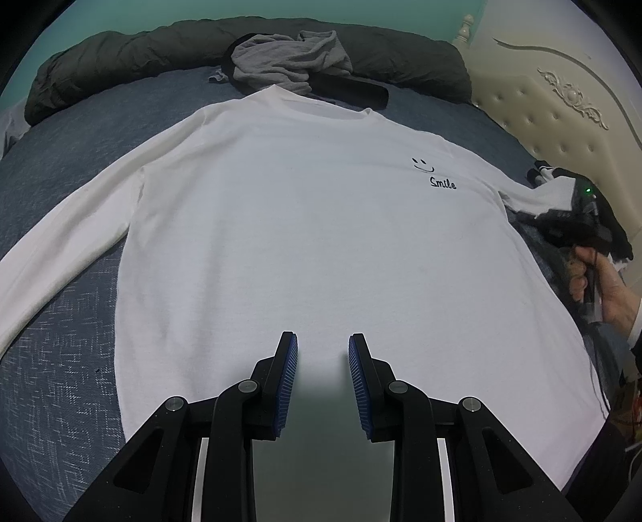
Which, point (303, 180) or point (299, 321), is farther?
point (303, 180)

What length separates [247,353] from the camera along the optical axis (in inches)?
5.42

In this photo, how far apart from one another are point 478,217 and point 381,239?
177 millimetres

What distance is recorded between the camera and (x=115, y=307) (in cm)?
12.8

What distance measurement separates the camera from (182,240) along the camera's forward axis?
164 millimetres

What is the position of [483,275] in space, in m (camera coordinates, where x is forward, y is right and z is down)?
(0.221, 0.169, 0.002)

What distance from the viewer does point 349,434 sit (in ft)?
0.405

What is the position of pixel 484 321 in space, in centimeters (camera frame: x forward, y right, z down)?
(18.9, 14.8, 4.4)

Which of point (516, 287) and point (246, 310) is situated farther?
point (516, 287)

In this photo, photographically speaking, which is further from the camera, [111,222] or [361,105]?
[361,105]

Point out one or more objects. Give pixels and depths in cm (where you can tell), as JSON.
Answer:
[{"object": "headboard", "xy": [542, 100]}, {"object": "white shirt", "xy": [305, 241], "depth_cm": 19.3}, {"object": "bed", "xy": [60, 382]}, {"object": "dark duvet", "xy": [120, 56]}]

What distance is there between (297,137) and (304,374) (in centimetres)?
27.6

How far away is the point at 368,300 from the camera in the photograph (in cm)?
17.7

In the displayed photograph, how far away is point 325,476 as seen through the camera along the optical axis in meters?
0.107

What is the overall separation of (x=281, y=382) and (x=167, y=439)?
0.153 ft

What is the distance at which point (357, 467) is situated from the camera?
112 mm

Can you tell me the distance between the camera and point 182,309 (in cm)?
13.9

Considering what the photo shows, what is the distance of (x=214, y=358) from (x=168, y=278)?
64 millimetres
